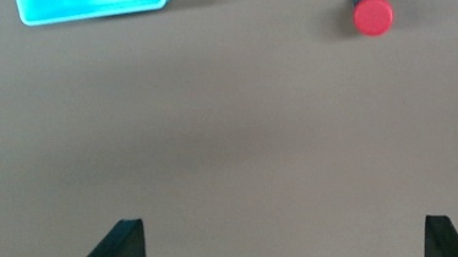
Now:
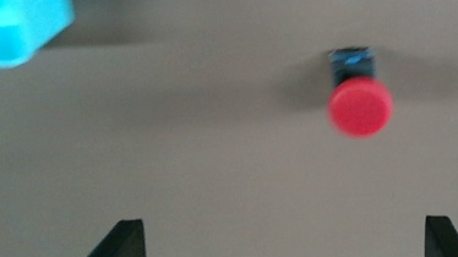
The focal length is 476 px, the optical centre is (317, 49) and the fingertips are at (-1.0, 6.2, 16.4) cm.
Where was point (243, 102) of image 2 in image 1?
[295, 35]
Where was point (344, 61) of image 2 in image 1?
out of view
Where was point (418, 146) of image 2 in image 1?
[417, 61]
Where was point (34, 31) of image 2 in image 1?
out of view
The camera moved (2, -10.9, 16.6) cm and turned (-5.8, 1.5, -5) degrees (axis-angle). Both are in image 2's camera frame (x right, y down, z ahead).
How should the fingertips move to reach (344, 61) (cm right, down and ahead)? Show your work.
Same point in image 1: out of view, so can't triangulate
Estimated depth ~ 33.5 cm
Right of the camera = (x - centre x) * depth / focal length = (344 - 317) * 33.5 / 476 = 1.9 cm
Down from the camera = (y - centre y) * depth / focal length = (61 - 49) * 33.5 / 476 = 0.8 cm
From the fingertips = (right, down, depth) - fingertips = (1.9, 0.8, 33.5) - (-1.0, 6.2, 16.4) = (2.9, -5.4, 17.1) cm
Between the fingers? no
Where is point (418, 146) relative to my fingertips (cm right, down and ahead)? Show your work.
Same point in image 1: (417, 61)
Lens distortion: small
With the camera's turn undone = (417, 61) rotated by (5.8, -1.5, 5) degrees = (405, 21)
Disparity in y = 21 - 146 = -125 px
Pixels from centre = 21 - 49 = -28 px
Depth = (focal length * move down - pixels from centre * move ahead) / disparity = (476 * (-10.9) - (-28) * 16.6) / (-125) = (-5188.4 - (-464.8)) / (-125) = -4723.6 / (-125) = 37.8 cm
Right of the camera = (x - centre x) * depth / focal length = (418 - 317) * 37.8 / 476 = 8.0 cm
Down from the camera = (y - centre y) * depth / focal length = (146 - 49) * 37.8 / 476 = 7.7 cm
From the fingertips = (right, down, depth) - fingertips = (8.0, 7.7, 37.8) - (-1.0, 6.2, 16.4) = (9.0, 1.5, 21.4) cm
Between the fingers? no
